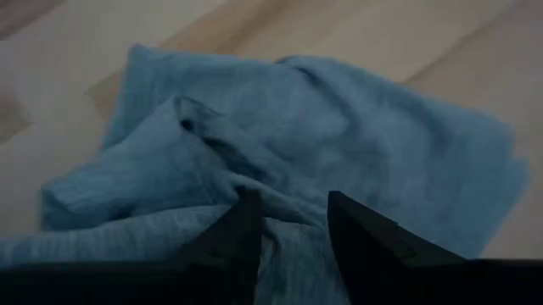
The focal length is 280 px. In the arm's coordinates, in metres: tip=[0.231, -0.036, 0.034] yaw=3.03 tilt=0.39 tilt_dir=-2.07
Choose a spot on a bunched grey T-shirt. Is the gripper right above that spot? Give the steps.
Bunched grey T-shirt: pixel (290, 230)
Spot straight below the gripper: (293, 199)
Gap right in the image ≈ 0.000 m
Gap up in the image ≈ -0.014 m
Image right, in the arm's axes = (cos(yaw), sin(yaw)) = (cos(3.03), sin(3.03)) = (-0.994, 0.111)
Image up, in the arm's axes = (-sin(yaw), cos(yaw)) = (-0.111, -0.994)
Move = gap right × image right + gap up × image up = 0.000 × (-0.994, 0.111) + (-0.014) × (-0.111, -0.994) = (0.002, 0.014) m
Target = tip + move = (0.231, -0.036) + (0.002, 0.014) = (0.233, -0.022) m
Distance to move = √(0.002² + 0.014²) = 0.014 m
Lined up (within 0.02 m)? 0.014 < 0.02, so yes
